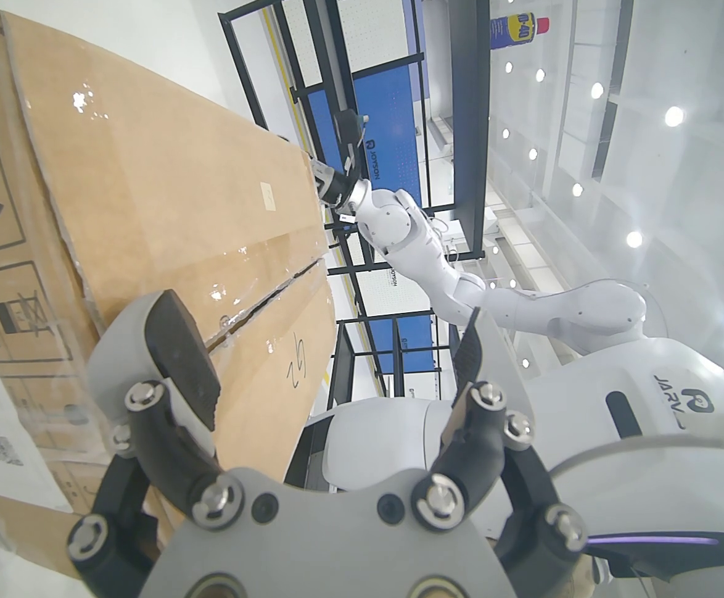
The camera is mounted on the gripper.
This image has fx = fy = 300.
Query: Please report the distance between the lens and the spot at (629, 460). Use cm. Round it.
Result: Approximately 34cm.
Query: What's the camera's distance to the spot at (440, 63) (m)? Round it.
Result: Approximately 2.88m.
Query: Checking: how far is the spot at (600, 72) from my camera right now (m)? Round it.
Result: Approximately 3.72m.
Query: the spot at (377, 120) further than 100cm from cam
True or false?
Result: True.
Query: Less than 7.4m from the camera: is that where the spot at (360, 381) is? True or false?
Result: True.
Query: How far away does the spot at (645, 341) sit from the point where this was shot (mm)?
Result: Approximately 441mm.
